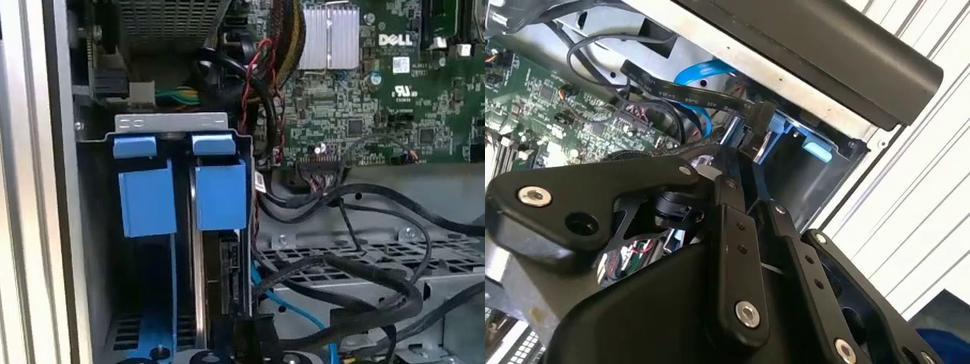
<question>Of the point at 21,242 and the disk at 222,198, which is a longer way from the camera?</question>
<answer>Probably the point at 21,242.</answer>
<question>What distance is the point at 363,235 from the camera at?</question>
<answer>34.8 centimeters from the camera.</answer>
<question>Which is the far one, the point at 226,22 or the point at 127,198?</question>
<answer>The point at 226,22, by depth.</answer>
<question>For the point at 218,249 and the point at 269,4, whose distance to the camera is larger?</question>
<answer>The point at 269,4 is further away.</answer>
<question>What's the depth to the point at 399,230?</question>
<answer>Depth: 35.3 centimeters.</answer>
